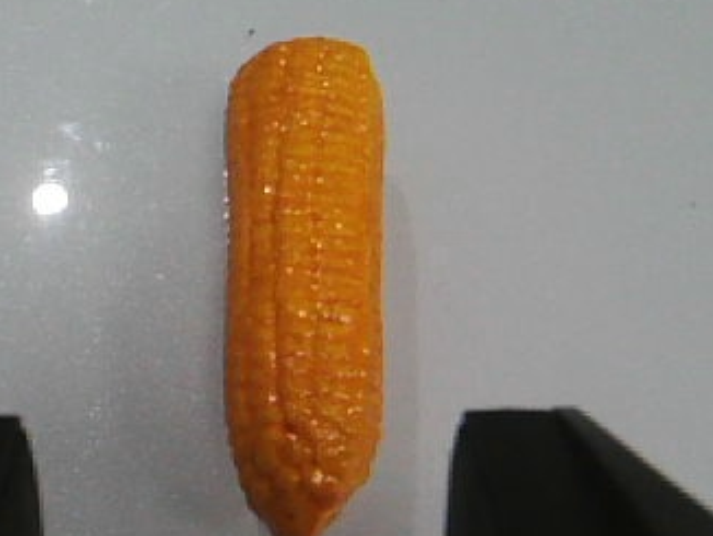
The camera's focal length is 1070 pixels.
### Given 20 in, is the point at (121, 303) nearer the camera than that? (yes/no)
yes

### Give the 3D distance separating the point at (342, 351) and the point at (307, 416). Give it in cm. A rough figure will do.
Straight line: 2 cm.

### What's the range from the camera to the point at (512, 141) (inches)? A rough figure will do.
The depth is 13 in.

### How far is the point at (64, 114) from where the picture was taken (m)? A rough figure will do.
That's 0.32 m.

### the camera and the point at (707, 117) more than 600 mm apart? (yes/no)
no

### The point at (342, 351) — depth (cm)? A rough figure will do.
I'd estimate 25 cm.

